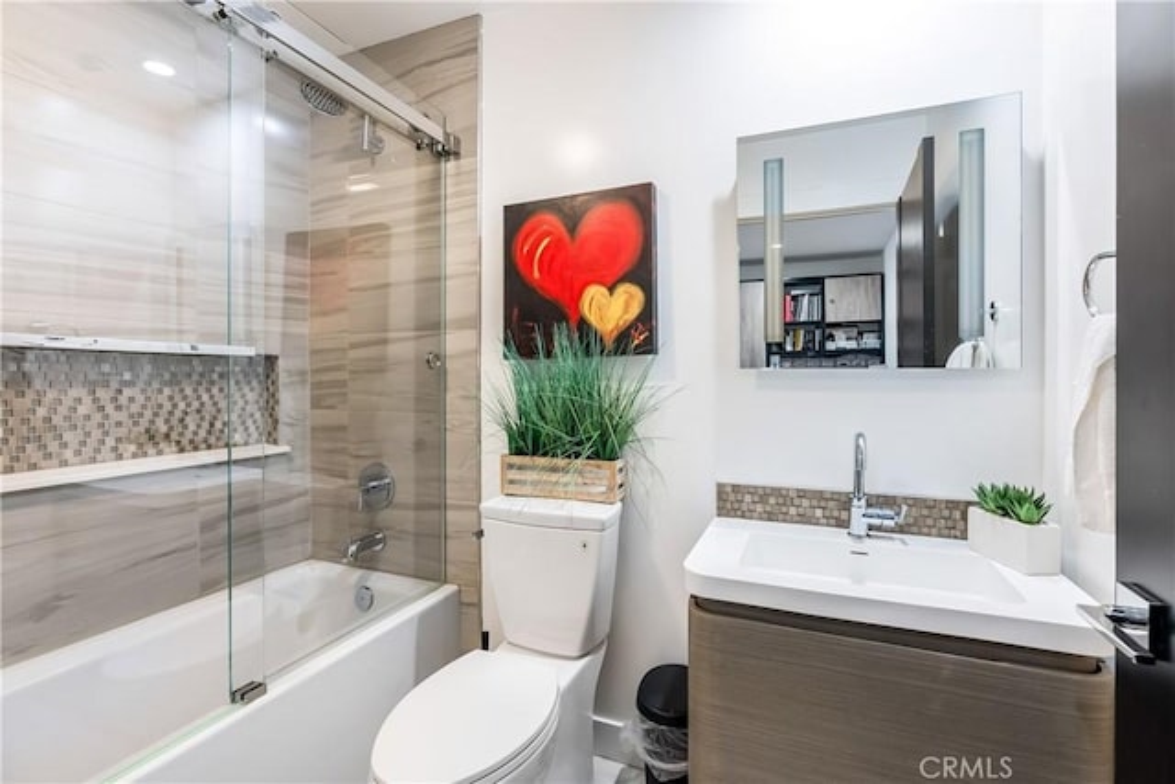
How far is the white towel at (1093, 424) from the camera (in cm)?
88.8
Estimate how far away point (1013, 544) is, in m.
1.15
